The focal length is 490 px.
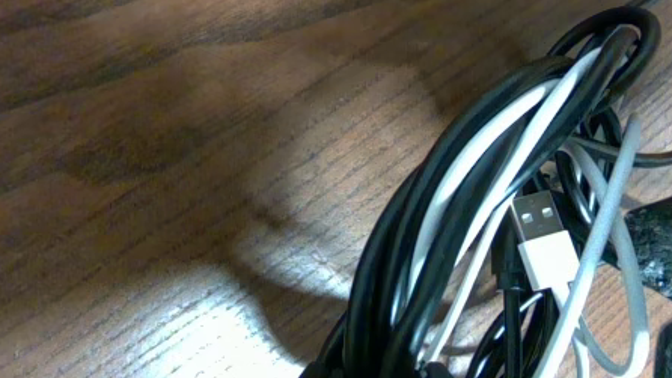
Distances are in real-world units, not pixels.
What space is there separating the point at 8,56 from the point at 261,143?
2.13 inches

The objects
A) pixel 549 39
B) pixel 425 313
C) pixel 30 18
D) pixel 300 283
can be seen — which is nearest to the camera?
pixel 425 313

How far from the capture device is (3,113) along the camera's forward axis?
10.7 centimetres

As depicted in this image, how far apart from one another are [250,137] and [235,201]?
0.016 meters

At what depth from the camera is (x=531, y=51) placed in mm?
152

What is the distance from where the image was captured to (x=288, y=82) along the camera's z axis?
127 millimetres

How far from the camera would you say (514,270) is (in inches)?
5.13

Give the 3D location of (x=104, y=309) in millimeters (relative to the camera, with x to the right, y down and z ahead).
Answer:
(-54, 28, 117)

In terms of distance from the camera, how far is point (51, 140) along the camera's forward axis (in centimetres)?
11.1

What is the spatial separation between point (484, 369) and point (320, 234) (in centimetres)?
6.1

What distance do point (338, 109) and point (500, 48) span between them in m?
0.056

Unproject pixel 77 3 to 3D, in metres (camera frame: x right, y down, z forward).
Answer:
(-0.054, -0.039, 0.110)

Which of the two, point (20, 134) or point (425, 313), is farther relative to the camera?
point (20, 134)

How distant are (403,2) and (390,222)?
73 mm

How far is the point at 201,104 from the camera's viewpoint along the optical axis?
0.120 meters

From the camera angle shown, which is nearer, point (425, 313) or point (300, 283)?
point (425, 313)

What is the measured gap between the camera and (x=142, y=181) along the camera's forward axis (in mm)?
117

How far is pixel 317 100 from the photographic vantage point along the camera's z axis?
5.10 inches

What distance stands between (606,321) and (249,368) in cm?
13.5

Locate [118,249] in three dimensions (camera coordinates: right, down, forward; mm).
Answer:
(-50, 14, 117)

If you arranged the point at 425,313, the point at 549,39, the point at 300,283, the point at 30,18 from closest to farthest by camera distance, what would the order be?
the point at 425,313, the point at 30,18, the point at 300,283, the point at 549,39

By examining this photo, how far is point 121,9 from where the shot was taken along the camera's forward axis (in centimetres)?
11.3
